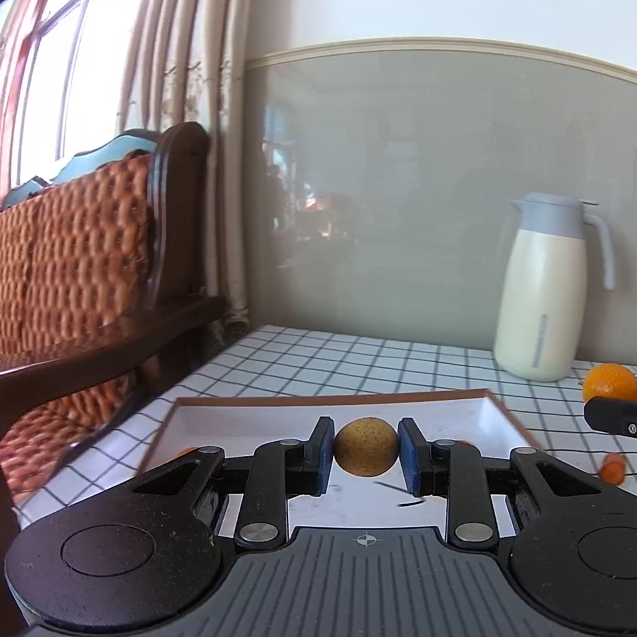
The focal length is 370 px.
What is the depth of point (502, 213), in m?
0.581
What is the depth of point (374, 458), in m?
0.127
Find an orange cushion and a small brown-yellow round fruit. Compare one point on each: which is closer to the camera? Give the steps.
Orange cushion: at (63, 275), depth ≈ 57.2 cm
Small brown-yellow round fruit: at (366, 446), depth ≈ 12.7 cm
Compare the depths: 12.7 < 57.2
Closer to the camera: small brown-yellow round fruit
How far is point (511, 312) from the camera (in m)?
0.513
